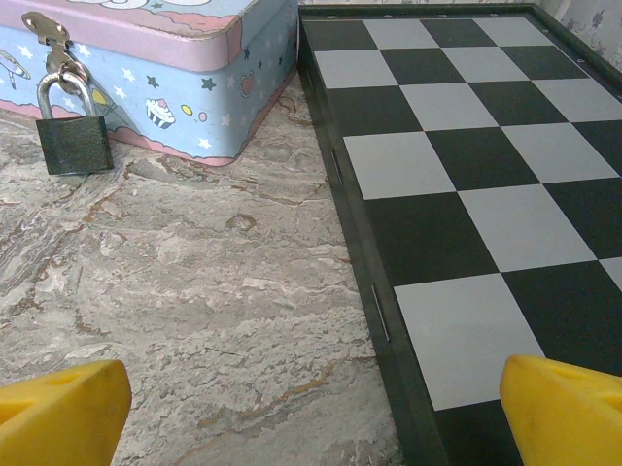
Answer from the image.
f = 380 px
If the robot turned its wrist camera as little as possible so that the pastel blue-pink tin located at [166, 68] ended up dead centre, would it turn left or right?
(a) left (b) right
(a)
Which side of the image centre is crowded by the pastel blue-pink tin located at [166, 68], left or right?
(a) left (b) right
(a)
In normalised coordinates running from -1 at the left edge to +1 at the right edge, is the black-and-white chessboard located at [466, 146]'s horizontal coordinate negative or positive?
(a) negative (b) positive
(b)
